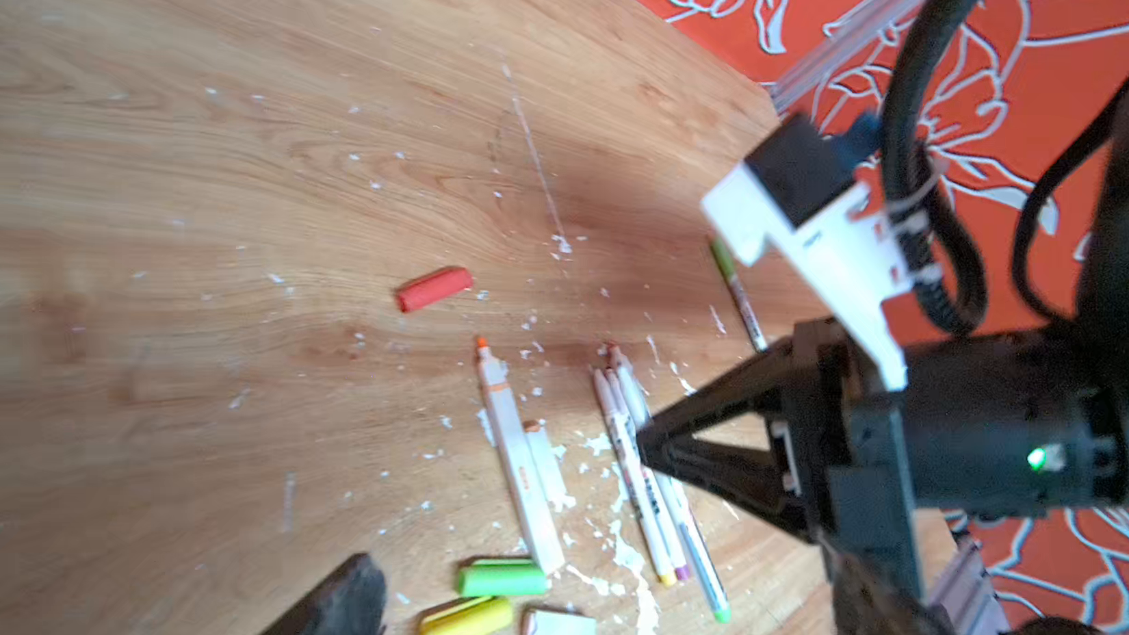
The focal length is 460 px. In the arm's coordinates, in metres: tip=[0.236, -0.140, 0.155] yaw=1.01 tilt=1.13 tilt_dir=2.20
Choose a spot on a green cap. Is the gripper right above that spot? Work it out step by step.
Green cap: at (490, 577)
Where the gripper would land: (378, 595)
Error right in the picture ≈ 0.045 m
Error up in the picture ≈ 0.007 m
Picture right, in the arm's axes = (cos(yaw), sin(yaw)) = (cos(1.01), sin(1.01)) = (0.532, 0.847)
Picture up, in the arm's axes = (-sin(yaw), cos(yaw)) = (-0.847, 0.532)
Move = error right * picture right + error up * picture up = 0.045 * (0.532, 0.847) + 0.007 * (-0.847, 0.532) = (0.018, 0.042) m
New position = tip + move = (0.236, -0.140) + (0.018, 0.042) = (0.254, -0.098) m
Length of the move = sqrt(0.018^2 + 0.042^2) = 0.046 m
Lined up (within 0.02 m)? 0.046 >= 0.02, so no
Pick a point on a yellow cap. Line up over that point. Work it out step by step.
Yellow cap: at (468, 620)
Where the gripper would land: (378, 595)
Error right in the picture ≈ 0.037 m
Error up in the picture ≈ -0.009 m
Picture right, in the arm's axes = (cos(yaw), sin(yaw)) = (cos(1.01), sin(1.01)) = (0.532, 0.847)
Picture up, in the arm's axes = (-sin(yaw), cos(yaw)) = (-0.847, 0.532)
Move = error right * picture right + error up * picture up = 0.037 * (0.532, 0.847) + (-0.009) * (-0.847, 0.532) = (0.027, 0.027) m
New position = tip + move = (0.236, -0.140) + (0.027, 0.027) = (0.263, -0.113) m
Length of the move = sqrt(0.027^2 + 0.027^2) = 0.038 m
Lined up already (within 0.02 m)? 0.038 >= 0.02, so no
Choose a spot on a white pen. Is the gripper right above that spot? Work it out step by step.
White pen: at (614, 418)
Where the gripper would land: (378, 595)
Error right in the picture ≈ 0.122 m
Error up in the picture ≈ 0.093 m
Picture right, in the arm's axes = (cos(yaw), sin(yaw)) = (cos(1.01), sin(1.01)) = (0.532, 0.847)
Picture up, in the arm's axes = (-sin(yaw), cos(yaw)) = (-0.847, 0.532)
Move = error right * picture right + error up * picture up = 0.122 * (0.532, 0.847) + 0.093 * (-0.847, 0.532) = (-0.014, 0.153) m
New position = tip + move = (0.236, -0.140) + (-0.014, 0.153) = (0.222, 0.013) m
Length of the move = sqrt((-0.014)^2 + 0.153^2) = 0.154 m
Lined up (within 0.02 m)? 0.154 >= 0.02, so no
